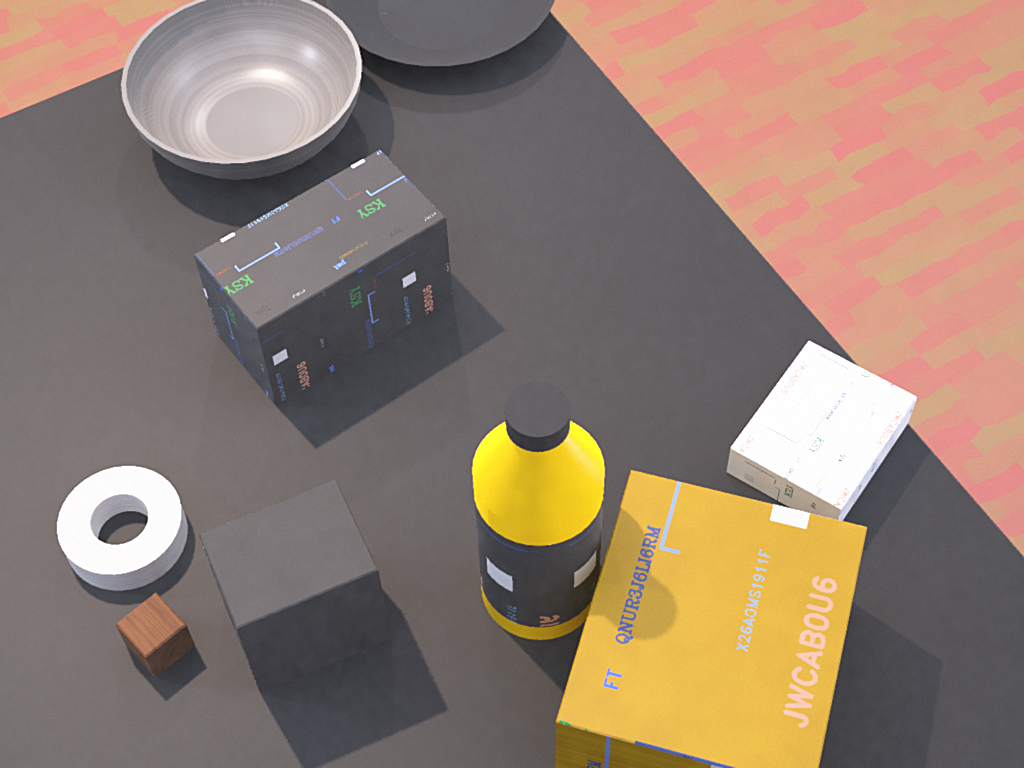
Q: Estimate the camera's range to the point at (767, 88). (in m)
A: Approx. 2.205 m
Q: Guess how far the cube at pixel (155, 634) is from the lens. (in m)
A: Approx. 0.850 m
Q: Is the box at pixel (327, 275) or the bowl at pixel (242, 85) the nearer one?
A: The box
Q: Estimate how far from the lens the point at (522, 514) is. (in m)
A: Approx. 0.769 m
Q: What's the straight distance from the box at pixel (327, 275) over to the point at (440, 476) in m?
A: Approx. 0.130 m
